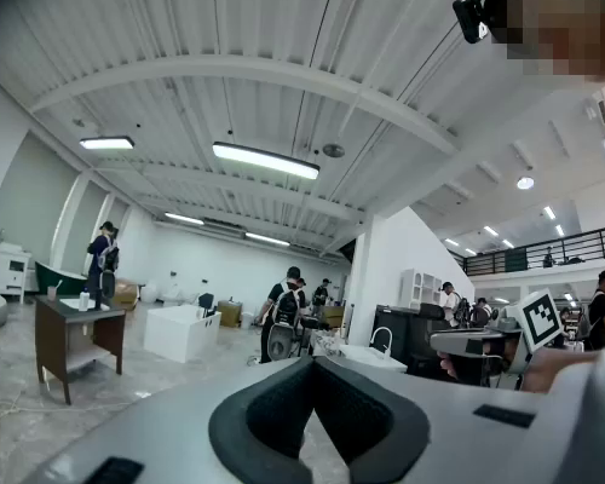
the point at (x=443, y=257) distance from lens ... 3.84 meters
the point at (x=220, y=358) / the point at (x=281, y=153) distance ... 3.17 meters
the point at (x=324, y=208)/the point at (x=358, y=247) closer to camera ... the point at (x=324, y=208)
far object the point at (x=412, y=115) vs the point at (x=281, y=153) ... the point at (x=281, y=153)
the point at (x=220, y=358) camera depth ... 2.44 meters
